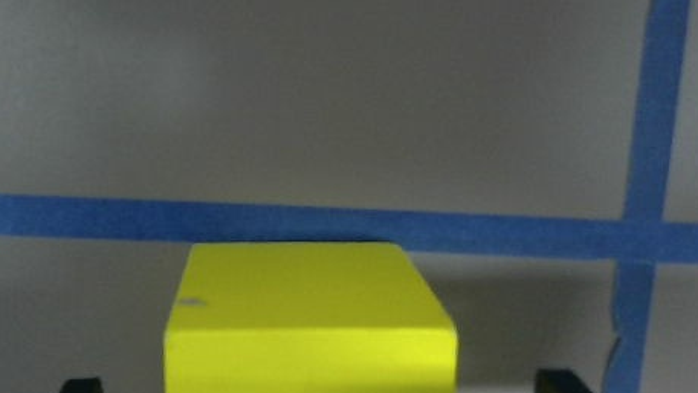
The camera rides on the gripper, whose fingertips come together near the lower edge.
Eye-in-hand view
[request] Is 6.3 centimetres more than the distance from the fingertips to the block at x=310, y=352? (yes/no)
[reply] yes
